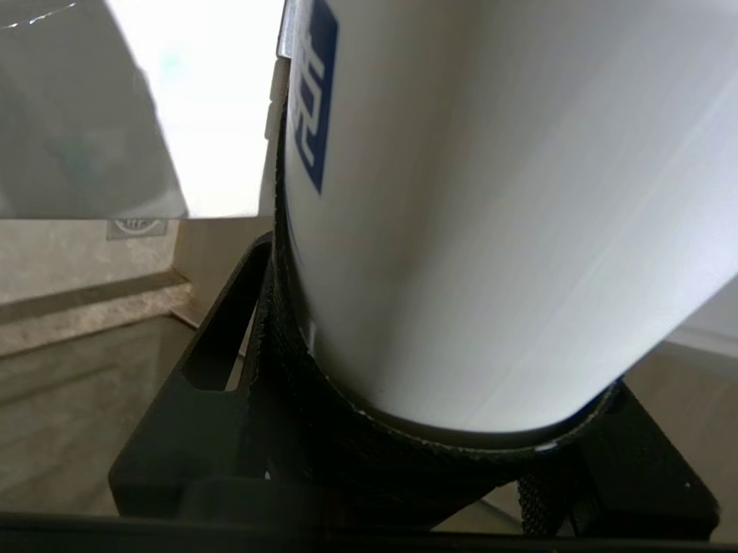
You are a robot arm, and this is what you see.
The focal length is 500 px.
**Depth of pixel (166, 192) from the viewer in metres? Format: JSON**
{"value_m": 0.225}

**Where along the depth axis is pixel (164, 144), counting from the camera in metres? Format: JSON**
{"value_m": 0.214}

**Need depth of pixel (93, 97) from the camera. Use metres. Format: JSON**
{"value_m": 0.182}

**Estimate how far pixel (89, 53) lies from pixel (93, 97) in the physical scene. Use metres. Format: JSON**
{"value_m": 0.015}

